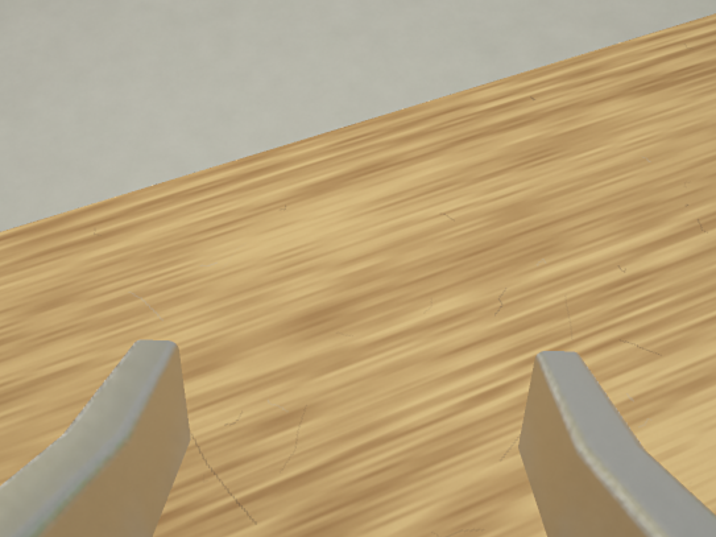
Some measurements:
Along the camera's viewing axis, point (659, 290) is 9.4in out.
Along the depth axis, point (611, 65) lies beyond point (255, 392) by 3.2in.
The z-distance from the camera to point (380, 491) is 8.0in.
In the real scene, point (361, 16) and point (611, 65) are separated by 50.8in, point to point.
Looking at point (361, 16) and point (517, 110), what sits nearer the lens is point (517, 110).
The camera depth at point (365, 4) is 59.1in.
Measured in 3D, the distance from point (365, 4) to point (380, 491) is 58.8in.
